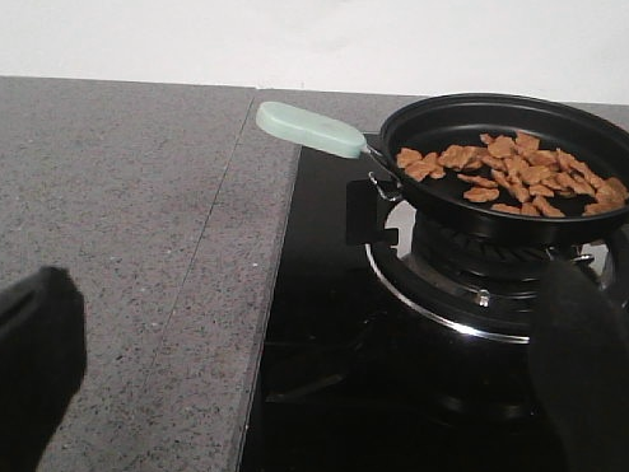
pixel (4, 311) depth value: 8cm
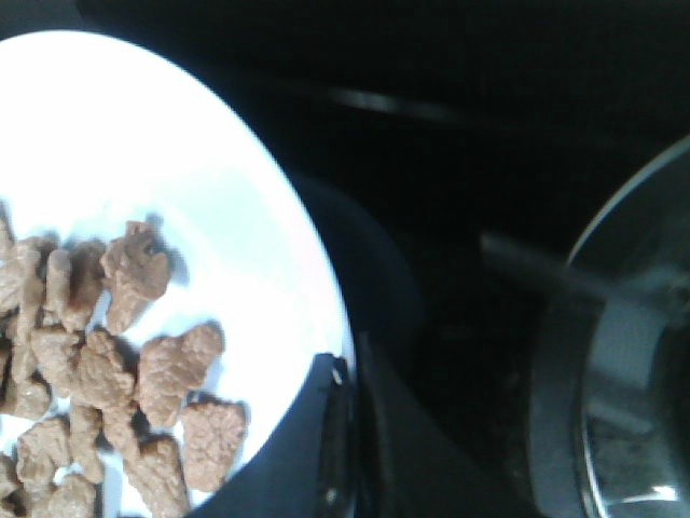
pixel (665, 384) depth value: 13cm
